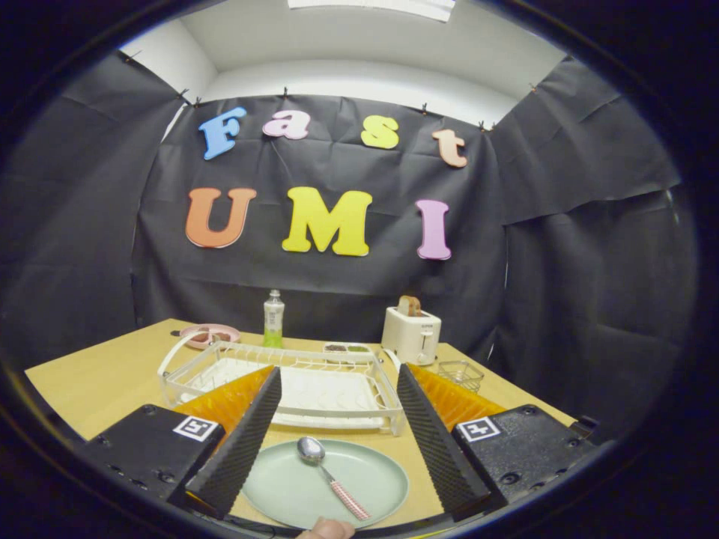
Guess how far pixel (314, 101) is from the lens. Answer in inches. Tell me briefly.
The z-distance from the camera to pixel (314, 101) is 36.6in.
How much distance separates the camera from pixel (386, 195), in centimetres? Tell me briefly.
Pixel (386, 195) lies at roughly 99.3cm from the camera.
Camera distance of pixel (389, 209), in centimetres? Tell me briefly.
The camera sees pixel (389, 209) at a depth of 99.4cm.
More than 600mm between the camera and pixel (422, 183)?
Yes
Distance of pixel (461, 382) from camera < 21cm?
No
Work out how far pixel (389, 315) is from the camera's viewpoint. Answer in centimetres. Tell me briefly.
From the lens, pixel (389, 315) is about 78.2cm away.
